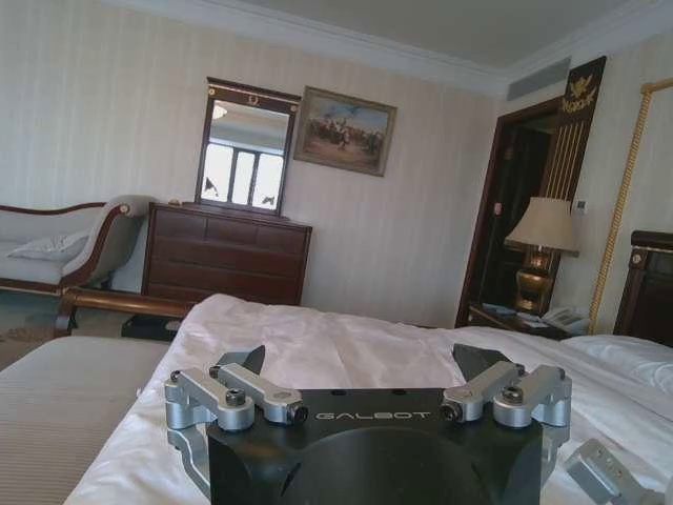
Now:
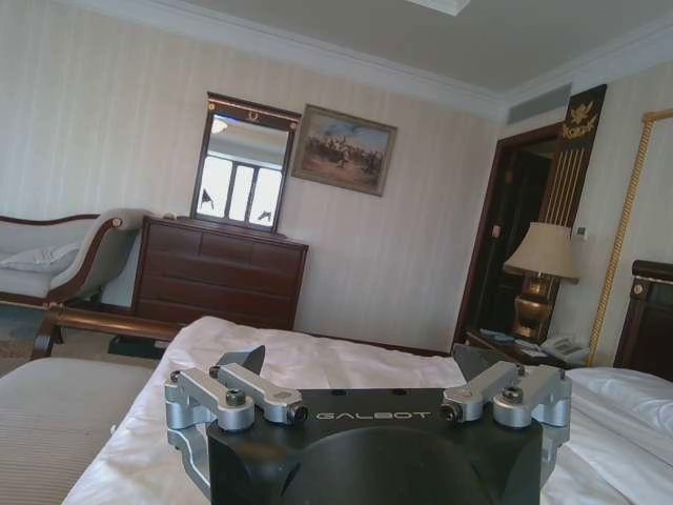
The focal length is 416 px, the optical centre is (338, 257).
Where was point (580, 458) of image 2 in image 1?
[576, 412]
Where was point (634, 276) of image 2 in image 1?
[633, 246]
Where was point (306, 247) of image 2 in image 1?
[310, 229]
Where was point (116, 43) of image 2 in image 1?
[114, 31]
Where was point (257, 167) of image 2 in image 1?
[257, 153]
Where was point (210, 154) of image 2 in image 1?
[211, 140]
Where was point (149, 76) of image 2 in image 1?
[149, 63]
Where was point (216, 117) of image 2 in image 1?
[216, 102]
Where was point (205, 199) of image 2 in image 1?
[208, 185]
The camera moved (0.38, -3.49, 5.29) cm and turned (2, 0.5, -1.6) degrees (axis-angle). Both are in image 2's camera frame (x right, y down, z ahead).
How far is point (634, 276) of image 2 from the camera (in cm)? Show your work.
Match in image 1: (633, 246)
Lens distortion: small
Corrected for the turn = (633, 246) rotated by (-2, -0.5, 1.6) degrees = (628, 269)
Shift in y = 269 - 276 = -7 px, too small to triangulate
Depth by eye ≈ 213.2 cm
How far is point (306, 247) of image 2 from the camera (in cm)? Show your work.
Match in image 1: (310, 229)
Lens distortion: small
Corrected for the turn = (310, 229) rotated by (-2, -0.5, 1.6) degrees = (307, 243)
Shift in y = 243 - 247 = -4 px, too small to triangulate
Depth by eye ≈ 309.3 cm
